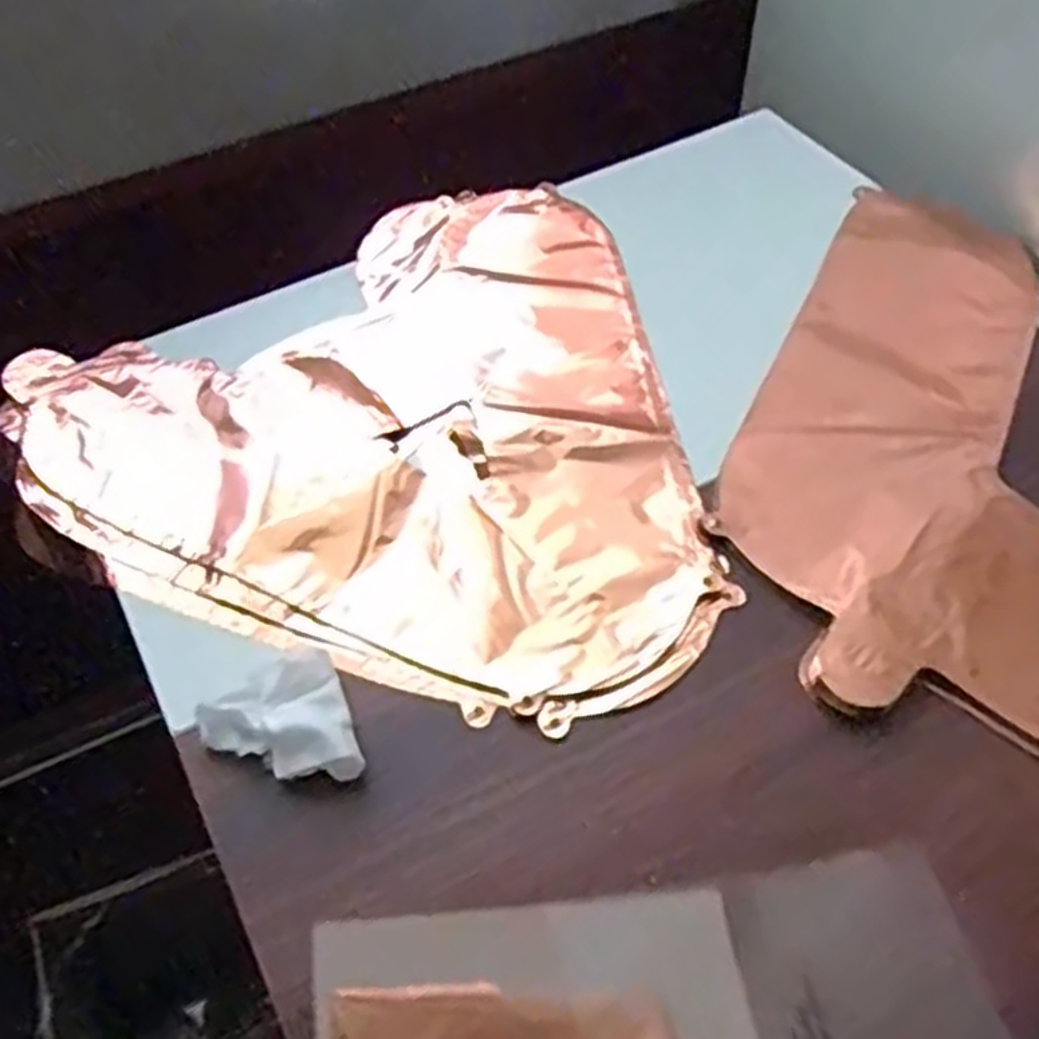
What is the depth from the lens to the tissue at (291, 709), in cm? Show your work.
Edges: (195, 718), (353, 718)
True span across the line of sight ≈ 7.2 cm
Span in pixels = 353 − 195 = 158 px
Focal length ≈ 990 px
Depth = focal length × true span ÷ span in pixels = 990 × 7.2 ÷ 158 = 45.1 cm
